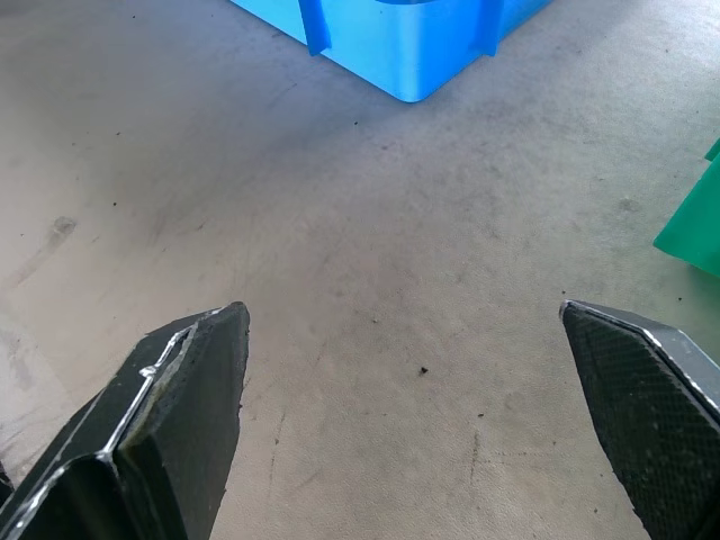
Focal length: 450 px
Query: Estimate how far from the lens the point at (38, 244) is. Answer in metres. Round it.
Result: roughly 0.16 metres
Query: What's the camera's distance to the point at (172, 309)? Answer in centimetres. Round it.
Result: roughly 15 centimetres
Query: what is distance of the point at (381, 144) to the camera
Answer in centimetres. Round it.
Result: roughly 18 centimetres
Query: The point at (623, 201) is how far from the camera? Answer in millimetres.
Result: roughly 156 millimetres
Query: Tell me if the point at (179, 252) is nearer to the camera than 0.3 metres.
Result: yes
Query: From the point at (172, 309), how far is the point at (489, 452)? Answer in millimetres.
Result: roughly 107 millimetres
